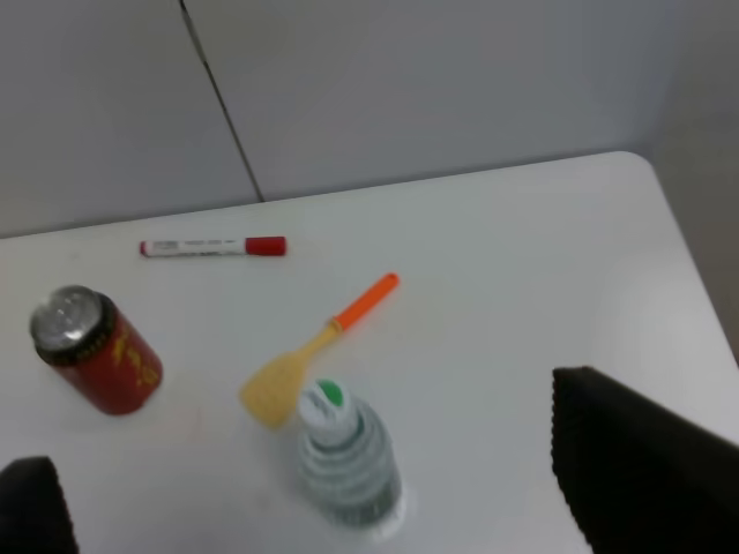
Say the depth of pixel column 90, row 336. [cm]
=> The camera is 50.7 cm from pixel column 90, row 336.
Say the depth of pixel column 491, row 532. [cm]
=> The camera is 50.5 cm from pixel column 491, row 532.
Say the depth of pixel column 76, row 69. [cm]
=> The camera is 58.4 cm from pixel column 76, row 69.
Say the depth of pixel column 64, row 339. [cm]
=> The camera is 50.1 cm from pixel column 64, row 339.
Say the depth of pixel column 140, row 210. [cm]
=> The camera is 72.4 cm from pixel column 140, row 210.
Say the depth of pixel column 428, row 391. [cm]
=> The camera is 57.7 cm from pixel column 428, row 391.
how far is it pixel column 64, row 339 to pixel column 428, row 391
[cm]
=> Approximately 28.3 cm.
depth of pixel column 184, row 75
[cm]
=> It's 59.2 cm away.
